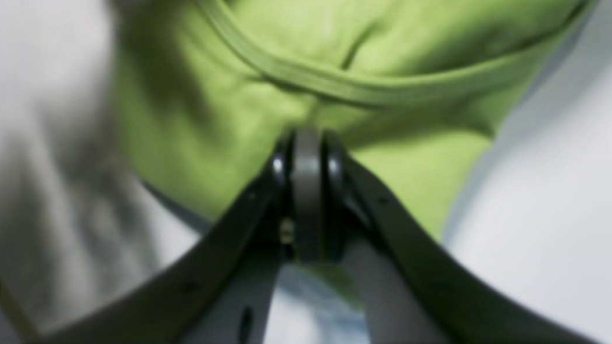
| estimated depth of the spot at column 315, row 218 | 4 in. |
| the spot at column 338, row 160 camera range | 4 in. |
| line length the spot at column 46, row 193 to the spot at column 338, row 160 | 9 in. |
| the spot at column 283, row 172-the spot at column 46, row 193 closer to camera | The spot at column 283, row 172. |
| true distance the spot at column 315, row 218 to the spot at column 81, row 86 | 8 in. |
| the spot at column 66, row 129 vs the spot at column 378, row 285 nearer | The spot at column 378, row 285. |
